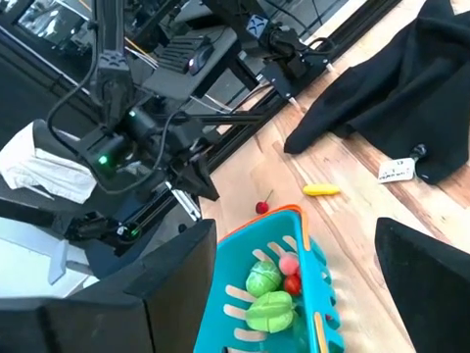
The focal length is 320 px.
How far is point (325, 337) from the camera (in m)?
0.29
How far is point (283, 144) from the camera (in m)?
0.65
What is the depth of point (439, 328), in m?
0.07
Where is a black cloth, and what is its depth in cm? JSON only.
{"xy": [399, 98], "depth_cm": 46.7}
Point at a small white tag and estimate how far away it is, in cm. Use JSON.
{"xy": [397, 171], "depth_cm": 44.0}
